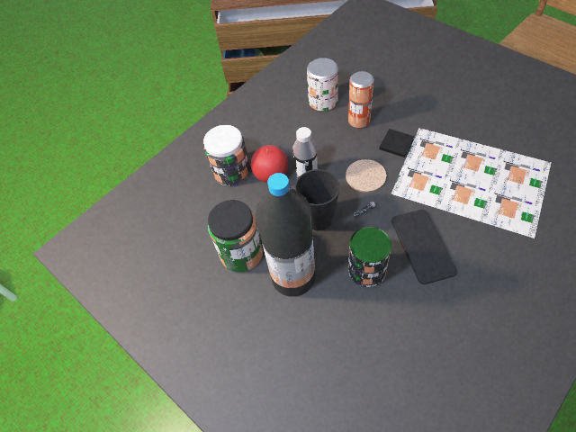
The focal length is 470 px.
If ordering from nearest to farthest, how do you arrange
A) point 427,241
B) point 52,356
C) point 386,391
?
point 386,391 → point 427,241 → point 52,356

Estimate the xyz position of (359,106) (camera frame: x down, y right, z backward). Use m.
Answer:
(-0.251, 0.164, -1.077)

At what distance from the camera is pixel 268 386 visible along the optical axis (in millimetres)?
822

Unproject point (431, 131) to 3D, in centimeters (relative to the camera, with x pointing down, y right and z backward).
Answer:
(-20.0, 34.1, -111.4)

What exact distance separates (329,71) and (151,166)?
1.575 ft

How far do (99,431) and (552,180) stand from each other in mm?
1656

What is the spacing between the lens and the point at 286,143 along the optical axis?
113.2 cm

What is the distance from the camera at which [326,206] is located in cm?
89.8

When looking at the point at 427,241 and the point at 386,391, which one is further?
the point at 427,241

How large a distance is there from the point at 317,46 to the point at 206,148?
1.761 feet

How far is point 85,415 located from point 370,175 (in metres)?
1.408

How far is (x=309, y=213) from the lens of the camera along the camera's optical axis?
732mm

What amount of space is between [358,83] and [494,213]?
1.319ft

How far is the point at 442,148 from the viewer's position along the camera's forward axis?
108.5 centimetres

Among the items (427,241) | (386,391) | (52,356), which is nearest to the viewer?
(386,391)

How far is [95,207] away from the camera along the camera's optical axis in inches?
42.19

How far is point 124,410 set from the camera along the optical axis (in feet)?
5.639

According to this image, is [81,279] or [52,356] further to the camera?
[52,356]

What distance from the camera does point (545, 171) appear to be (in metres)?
1.025

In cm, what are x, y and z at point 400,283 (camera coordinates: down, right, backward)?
(13.2, 21.7, -90.8)

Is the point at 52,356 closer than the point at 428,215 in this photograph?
No

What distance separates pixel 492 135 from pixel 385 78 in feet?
1.021

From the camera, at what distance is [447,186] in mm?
1024
